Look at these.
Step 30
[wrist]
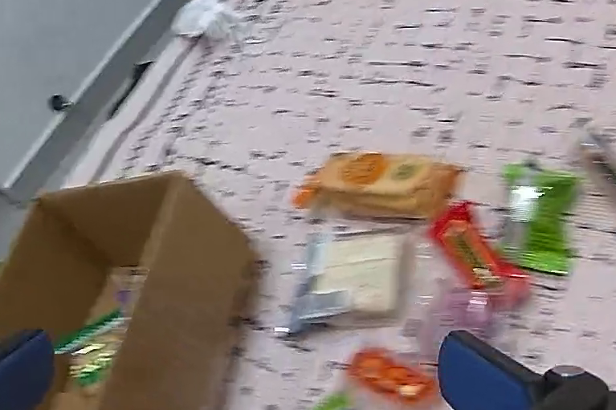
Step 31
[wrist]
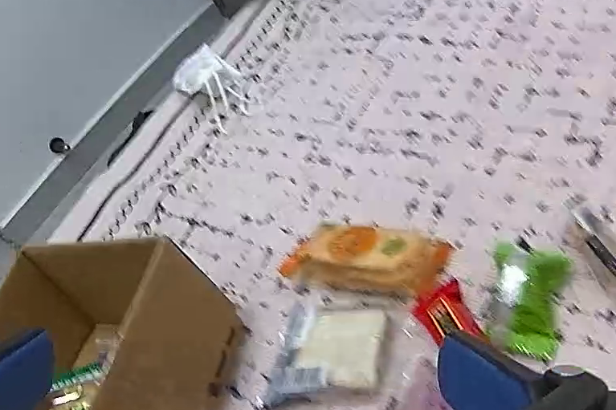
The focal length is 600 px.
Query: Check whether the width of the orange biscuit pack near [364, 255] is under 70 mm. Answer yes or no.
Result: Yes
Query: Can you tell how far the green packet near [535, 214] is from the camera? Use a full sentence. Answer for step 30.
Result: In camera coordinates, the green packet near [535, 214] has a depth of 281 mm.
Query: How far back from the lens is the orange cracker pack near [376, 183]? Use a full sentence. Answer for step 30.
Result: The camera is separated from the orange cracker pack near [376, 183] by 356 mm.
